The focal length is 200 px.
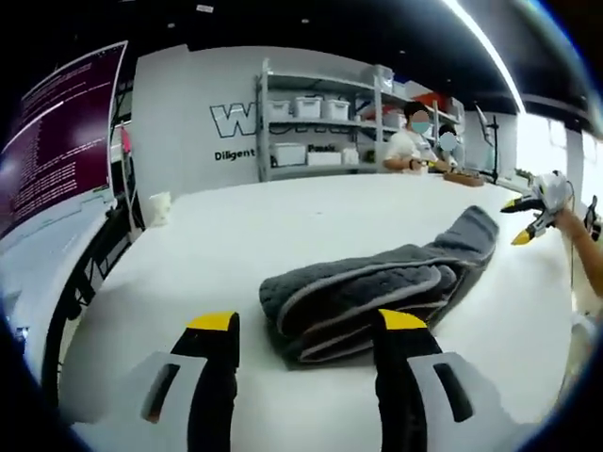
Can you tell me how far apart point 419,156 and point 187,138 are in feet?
8.285

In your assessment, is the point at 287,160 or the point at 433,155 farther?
the point at 287,160

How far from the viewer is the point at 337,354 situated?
0.427 feet

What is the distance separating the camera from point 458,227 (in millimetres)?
328

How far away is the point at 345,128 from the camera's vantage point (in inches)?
111.15

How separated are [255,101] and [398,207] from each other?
2.492m

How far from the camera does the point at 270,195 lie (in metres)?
0.720

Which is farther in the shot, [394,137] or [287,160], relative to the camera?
[287,160]

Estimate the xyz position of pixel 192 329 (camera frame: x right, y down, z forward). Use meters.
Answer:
(-0.056, 0.052, 0.079)

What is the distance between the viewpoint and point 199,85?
1807mm

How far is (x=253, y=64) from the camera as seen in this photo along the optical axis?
1999 mm

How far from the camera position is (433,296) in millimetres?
139

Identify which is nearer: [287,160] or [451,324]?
[451,324]

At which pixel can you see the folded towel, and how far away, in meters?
(377, 286), 0.132 meters

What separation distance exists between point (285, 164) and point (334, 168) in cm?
63.0

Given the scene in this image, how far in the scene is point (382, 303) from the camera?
125 millimetres

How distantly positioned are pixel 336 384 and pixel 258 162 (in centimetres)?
266.5

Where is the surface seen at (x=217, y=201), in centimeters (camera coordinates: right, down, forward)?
(-32.4, -8.8, 68.4)
